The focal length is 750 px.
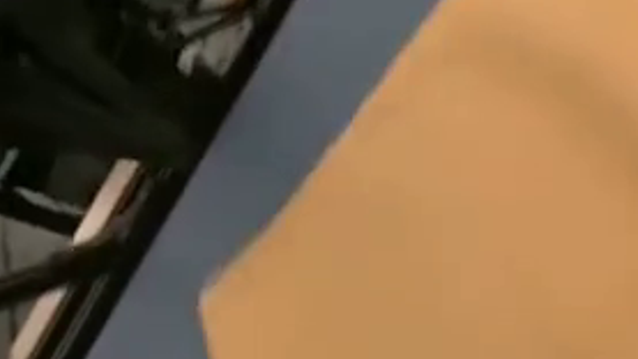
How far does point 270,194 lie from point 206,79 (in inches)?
6.10

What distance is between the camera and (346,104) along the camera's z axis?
1.557 feet

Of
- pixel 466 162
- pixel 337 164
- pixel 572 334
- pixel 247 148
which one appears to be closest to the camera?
pixel 572 334

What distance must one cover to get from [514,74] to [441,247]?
0.301 ft

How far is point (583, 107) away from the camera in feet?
1.034

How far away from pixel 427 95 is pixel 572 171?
0.123m

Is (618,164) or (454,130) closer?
(618,164)

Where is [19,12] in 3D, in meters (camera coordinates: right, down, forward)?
(-0.101, -0.057, 0.295)

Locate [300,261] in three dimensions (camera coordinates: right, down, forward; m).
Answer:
(-0.010, 0.049, 0.450)

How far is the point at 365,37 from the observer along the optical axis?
490 millimetres

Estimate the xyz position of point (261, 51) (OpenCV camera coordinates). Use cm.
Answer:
(-4.0, -9.7, 60.9)

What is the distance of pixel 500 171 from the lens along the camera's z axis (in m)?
0.340

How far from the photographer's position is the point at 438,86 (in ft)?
1.334

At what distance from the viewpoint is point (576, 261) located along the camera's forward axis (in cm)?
28.5

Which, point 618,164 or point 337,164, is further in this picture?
point 337,164

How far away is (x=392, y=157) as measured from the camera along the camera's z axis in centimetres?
41.5

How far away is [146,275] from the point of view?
62.4 cm

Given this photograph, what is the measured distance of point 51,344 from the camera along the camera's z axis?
2.292 ft

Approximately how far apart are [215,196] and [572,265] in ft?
1.110

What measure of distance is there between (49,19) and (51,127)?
1.51 inches

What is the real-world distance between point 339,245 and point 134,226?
269 millimetres

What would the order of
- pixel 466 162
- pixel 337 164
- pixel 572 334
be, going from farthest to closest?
pixel 337 164 > pixel 466 162 > pixel 572 334

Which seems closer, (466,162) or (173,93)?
(466,162)
